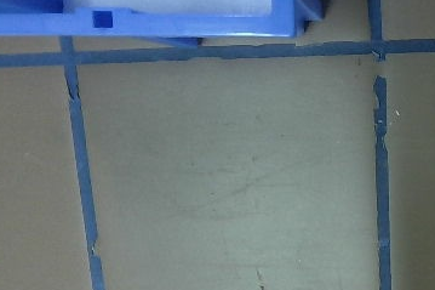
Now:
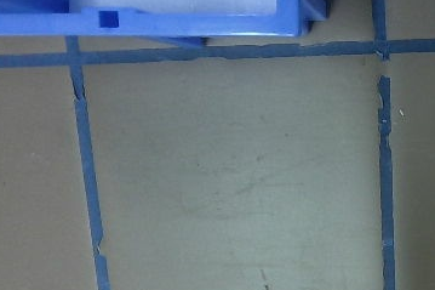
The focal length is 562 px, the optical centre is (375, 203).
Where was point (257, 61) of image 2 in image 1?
[253, 61]
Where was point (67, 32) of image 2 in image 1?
[61, 32]
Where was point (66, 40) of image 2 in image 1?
[59, 40]
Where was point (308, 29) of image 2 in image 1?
[304, 29]
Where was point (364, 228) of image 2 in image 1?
[360, 229]
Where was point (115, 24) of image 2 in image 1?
[110, 25]
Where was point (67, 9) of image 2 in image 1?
[61, 9]
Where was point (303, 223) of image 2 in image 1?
[299, 224]
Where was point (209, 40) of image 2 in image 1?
[204, 40]
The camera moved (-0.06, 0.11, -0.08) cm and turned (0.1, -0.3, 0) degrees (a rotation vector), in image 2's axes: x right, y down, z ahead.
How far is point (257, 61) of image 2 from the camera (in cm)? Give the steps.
In image 1: (253, 61)
Lens distortion: small
With the camera's turn undone = (253, 61) rotated by (-0.1, 0.3, 0) degrees = (256, 62)
Shift in x = 256 - 257 = -1 px, too small to triangulate
Depth ≈ 43.7 cm
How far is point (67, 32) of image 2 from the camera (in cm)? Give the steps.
In image 1: (61, 32)
Lens distortion: small
With the camera's turn undone = (61, 32) rotated by (-0.1, 0.3, 0) degrees = (65, 34)
Shift in x = 65 - 67 = -2 px, too small to triangulate
Depth ≈ 29.7 cm
